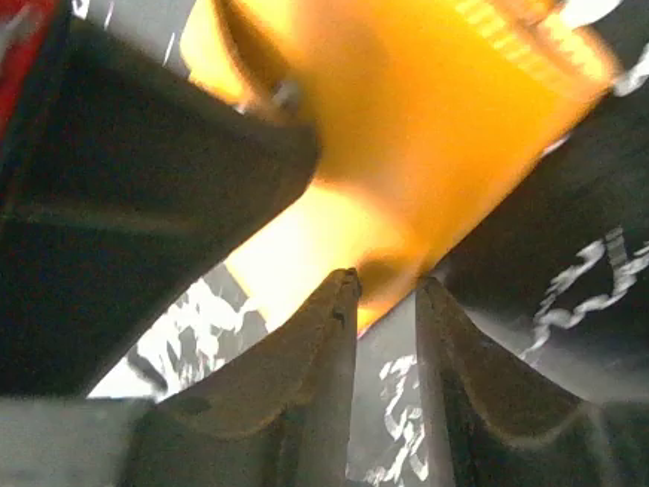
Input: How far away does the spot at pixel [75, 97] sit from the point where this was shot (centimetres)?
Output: 8.2 centimetres.
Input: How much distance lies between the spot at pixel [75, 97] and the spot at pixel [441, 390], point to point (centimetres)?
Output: 6.6 centimetres.
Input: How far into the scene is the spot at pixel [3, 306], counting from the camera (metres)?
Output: 0.095 metres.
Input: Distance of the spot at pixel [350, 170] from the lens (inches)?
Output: 5.6 inches.
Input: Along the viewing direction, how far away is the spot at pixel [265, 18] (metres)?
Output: 0.138 metres.
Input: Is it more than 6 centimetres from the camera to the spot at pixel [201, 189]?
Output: Yes.
